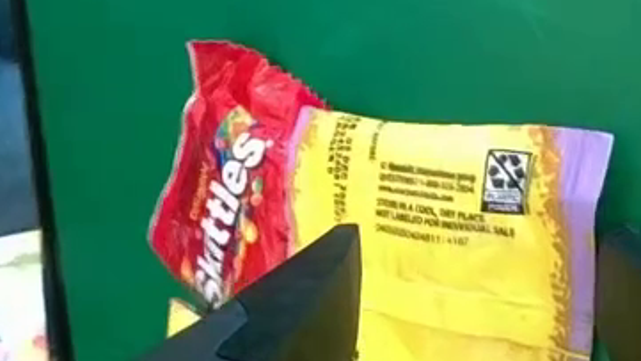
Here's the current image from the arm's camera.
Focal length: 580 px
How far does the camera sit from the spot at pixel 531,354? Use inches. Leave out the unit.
4.3
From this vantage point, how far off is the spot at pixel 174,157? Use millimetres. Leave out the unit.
206
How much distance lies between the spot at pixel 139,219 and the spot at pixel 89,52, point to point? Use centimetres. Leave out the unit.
7.1
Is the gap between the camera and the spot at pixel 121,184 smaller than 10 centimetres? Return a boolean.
false
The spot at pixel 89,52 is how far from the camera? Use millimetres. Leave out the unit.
244
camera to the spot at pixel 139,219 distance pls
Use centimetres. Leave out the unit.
22.7
